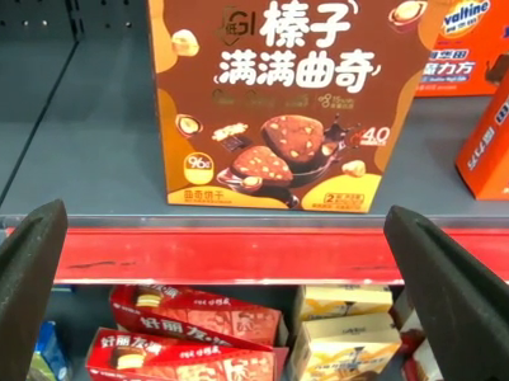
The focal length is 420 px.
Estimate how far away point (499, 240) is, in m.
0.272
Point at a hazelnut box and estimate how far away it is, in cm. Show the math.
Pixel: (286, 102)
Endpoints: (158, 106), (410, 106)
Size in the image = 410 - 158 = 252 px
Real size ≈ 13.0 cm
Distance = focal length * real size / size in the image = 420 * 13.0 / 252 = 21.7 cm
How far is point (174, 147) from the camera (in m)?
0.244
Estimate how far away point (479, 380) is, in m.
0.081
